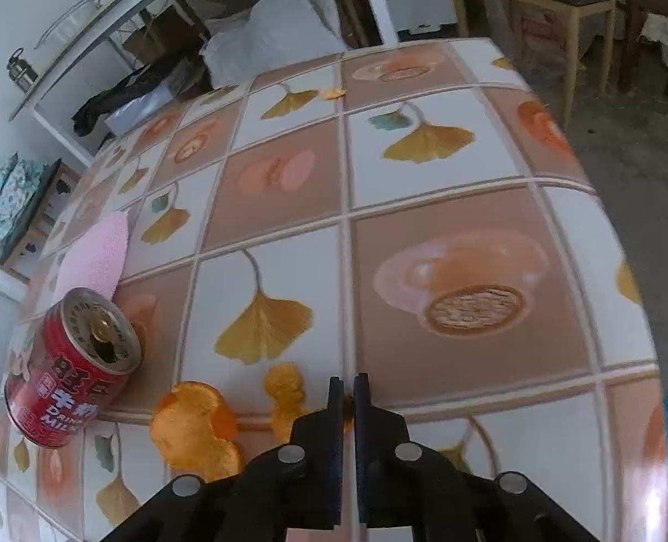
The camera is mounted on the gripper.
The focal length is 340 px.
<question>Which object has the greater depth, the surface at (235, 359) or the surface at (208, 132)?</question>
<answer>surface at (208, 132)</answer>
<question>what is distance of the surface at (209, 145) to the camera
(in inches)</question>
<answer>10.6</answer>
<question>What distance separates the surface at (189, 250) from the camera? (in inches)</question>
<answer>8.0</answer>
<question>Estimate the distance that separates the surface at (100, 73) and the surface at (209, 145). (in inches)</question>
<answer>71.4</answer>
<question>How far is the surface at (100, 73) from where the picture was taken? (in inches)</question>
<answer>49.8</answer>
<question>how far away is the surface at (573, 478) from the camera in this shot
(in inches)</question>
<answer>3.0</answer>
